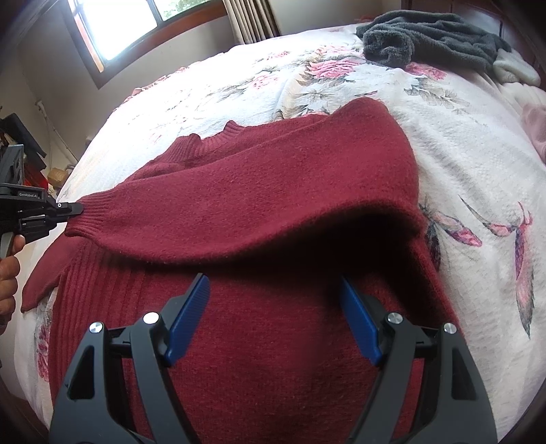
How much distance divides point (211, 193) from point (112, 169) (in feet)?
1.429

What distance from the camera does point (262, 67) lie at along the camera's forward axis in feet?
1.576

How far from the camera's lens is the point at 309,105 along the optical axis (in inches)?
10.59

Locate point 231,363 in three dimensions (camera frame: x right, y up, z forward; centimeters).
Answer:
(-2.5, -8.4, 10.4)

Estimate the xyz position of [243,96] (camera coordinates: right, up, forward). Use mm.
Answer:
(-65, 275, 389)

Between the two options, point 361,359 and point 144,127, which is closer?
point 361,359

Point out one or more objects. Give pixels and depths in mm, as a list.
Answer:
- dark red knitted sweater (273, 212): 143 mm

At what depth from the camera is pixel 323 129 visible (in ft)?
0.561

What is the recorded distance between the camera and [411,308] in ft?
0.309

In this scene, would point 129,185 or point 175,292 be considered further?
point 129,185

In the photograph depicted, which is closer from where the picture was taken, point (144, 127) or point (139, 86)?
point (144, 127)

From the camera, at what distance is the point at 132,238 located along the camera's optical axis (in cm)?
17.5

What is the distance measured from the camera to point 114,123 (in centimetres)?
69.4

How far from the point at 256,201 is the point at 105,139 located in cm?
89.1

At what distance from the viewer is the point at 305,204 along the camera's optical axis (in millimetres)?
128

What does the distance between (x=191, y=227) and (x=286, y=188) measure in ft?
0.271

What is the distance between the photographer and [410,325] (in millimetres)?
61

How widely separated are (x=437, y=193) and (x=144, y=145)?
564 millimetres
